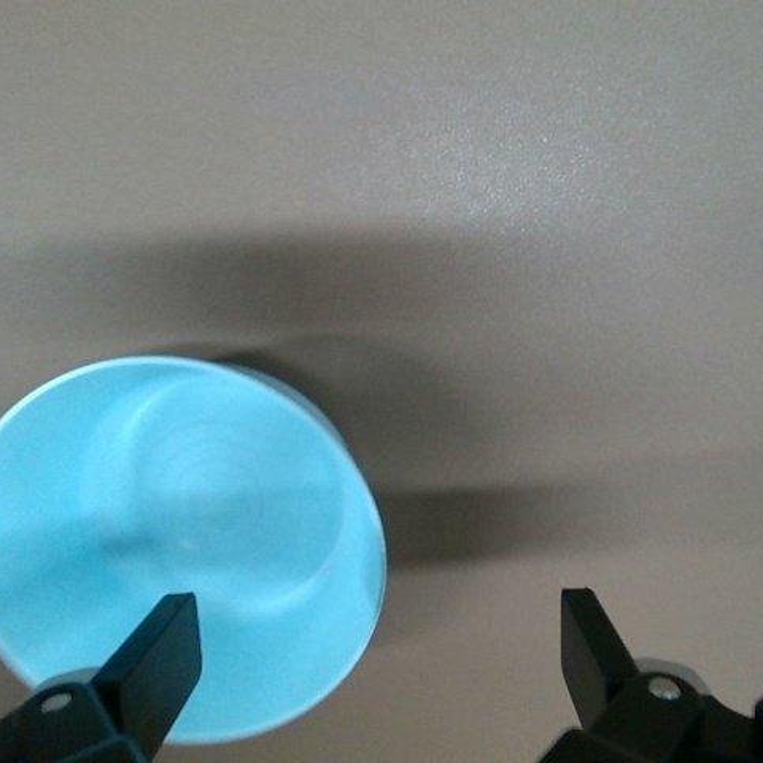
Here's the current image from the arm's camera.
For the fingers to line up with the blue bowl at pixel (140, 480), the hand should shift 8.4 cm to the left.
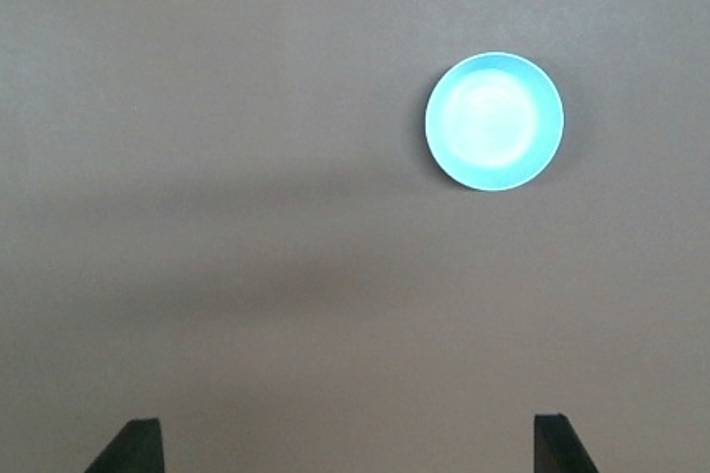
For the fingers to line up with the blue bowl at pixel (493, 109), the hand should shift 10.8 cm to the right.
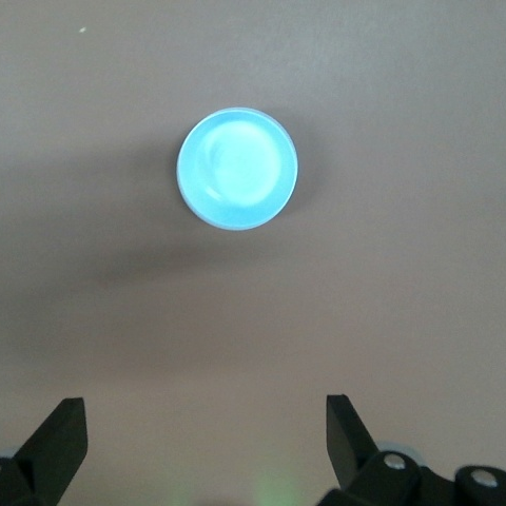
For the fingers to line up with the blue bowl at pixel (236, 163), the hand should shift 1.7 cm to the right.
